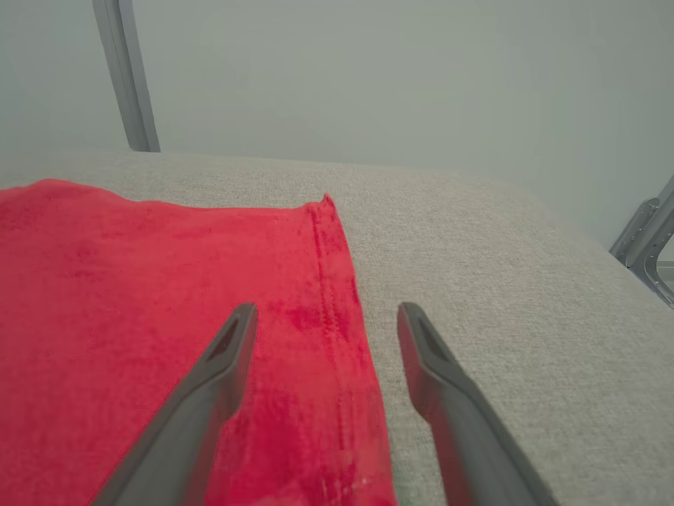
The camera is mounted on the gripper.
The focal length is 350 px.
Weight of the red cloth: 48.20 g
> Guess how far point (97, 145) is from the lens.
The depth is 23.5 inches.
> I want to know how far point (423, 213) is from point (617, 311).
It comes to 5.2 inches.
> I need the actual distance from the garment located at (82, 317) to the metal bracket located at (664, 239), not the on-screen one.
Roughly 40.9 inches in a straight line.
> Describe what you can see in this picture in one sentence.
A red cloth lies on a grey speckled surface in front of a pale wall, with metal pieces at the left and right and two dark gripper fingers in the foreground.
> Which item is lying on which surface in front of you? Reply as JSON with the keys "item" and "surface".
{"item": "red cloth", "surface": "grey speckled surface"}
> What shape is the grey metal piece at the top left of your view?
It is a long, narrow, straight strip.
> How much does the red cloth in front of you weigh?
48.20 g
